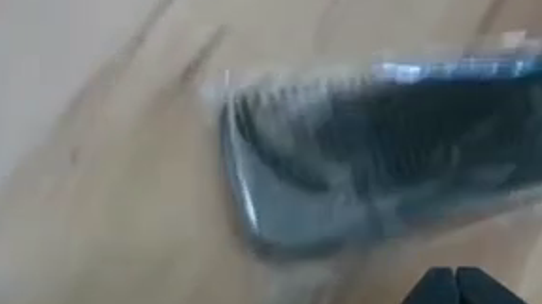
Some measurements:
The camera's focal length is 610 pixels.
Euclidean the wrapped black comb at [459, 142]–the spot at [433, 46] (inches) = 0.8
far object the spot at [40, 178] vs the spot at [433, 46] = spot at [433, 46]
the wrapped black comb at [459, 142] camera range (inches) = 4.8
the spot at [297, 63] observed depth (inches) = 4.6
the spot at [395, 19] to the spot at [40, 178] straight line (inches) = 2.8
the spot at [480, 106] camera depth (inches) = 4.9
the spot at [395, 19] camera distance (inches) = 4.9
